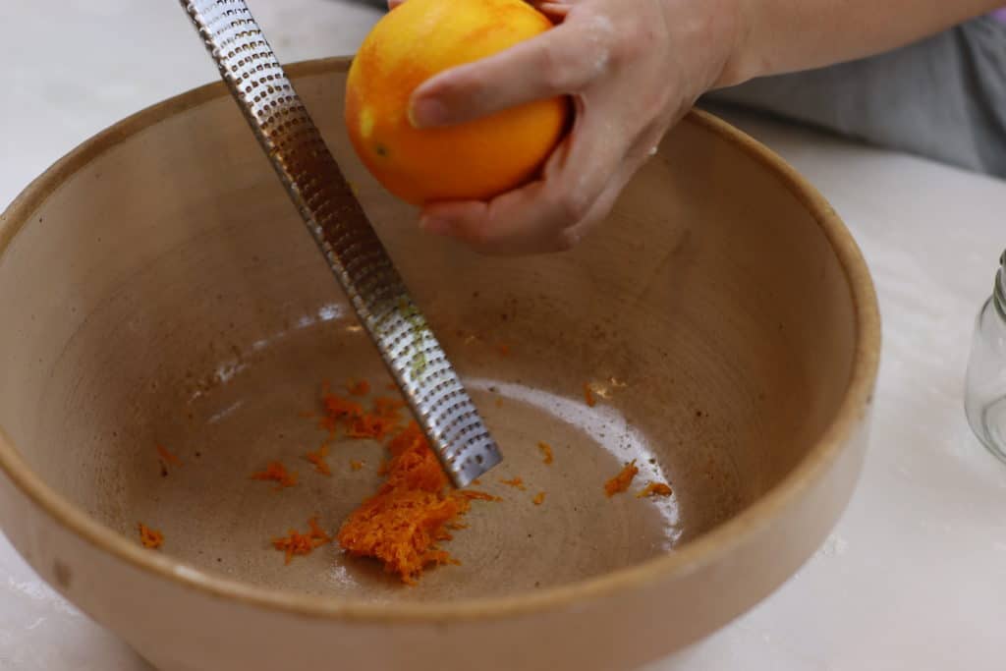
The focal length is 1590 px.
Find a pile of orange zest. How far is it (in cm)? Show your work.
Location: (406, 512)
Endpoints: (389, 573), (421, 431)
Size in the image = √((421 - 389)² + (573 - 431)²) = 146 px
Actual size ≈ 5.2 cm
Depth = focal length · actual size / size in the image = 1590 · 5.2 / 146 = 56.6 cm
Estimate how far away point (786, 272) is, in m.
0.564
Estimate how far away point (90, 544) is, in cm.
42.8
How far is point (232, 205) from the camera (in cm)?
64.1
